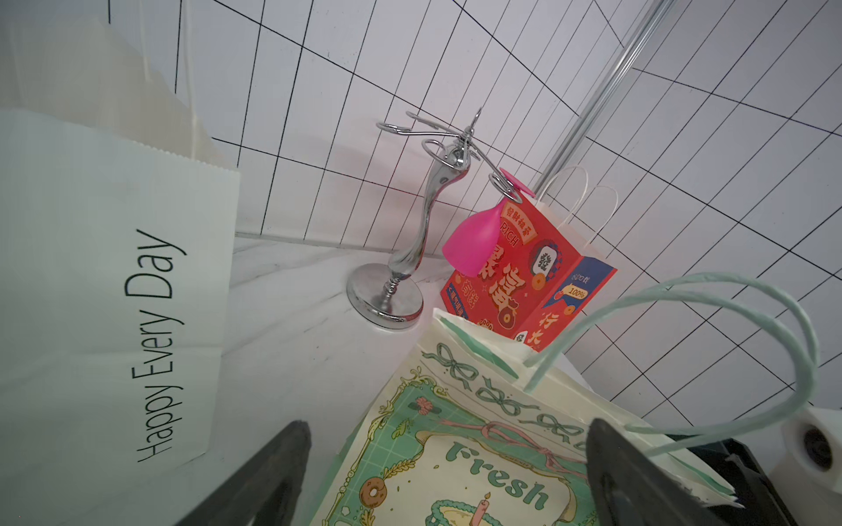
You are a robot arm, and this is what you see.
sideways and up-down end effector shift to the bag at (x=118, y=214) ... 0.136m left, 0.049m up.
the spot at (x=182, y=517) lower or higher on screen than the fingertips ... Lower.
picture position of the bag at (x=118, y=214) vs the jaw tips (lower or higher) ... Higher.
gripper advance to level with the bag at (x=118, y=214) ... 0.060m.
